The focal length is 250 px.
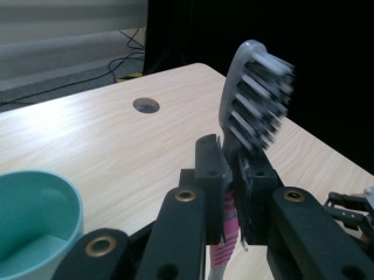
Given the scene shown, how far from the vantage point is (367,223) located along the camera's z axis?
0.283 m

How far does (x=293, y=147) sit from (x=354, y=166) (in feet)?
0.442

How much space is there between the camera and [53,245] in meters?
0.263

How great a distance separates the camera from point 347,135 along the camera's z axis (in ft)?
3.049

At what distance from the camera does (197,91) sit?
0.555 meters

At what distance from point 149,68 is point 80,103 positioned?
1.136m

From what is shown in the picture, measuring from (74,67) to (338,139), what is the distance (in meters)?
1.568

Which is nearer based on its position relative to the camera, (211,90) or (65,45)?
(211,90)

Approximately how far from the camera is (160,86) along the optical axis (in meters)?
0.536

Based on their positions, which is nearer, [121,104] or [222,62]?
[121,104]

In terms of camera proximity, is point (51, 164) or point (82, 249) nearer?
point (82, 249)

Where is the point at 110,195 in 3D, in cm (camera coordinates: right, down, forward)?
(-9.6, 7.0, 32.5)

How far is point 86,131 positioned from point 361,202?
0.394 m

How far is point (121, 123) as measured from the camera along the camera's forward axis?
42.9 cm

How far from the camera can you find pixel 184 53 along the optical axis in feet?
4.887

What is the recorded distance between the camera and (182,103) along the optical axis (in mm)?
510

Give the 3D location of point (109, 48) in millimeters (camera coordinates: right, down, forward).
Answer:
(-578, -688, 1929)

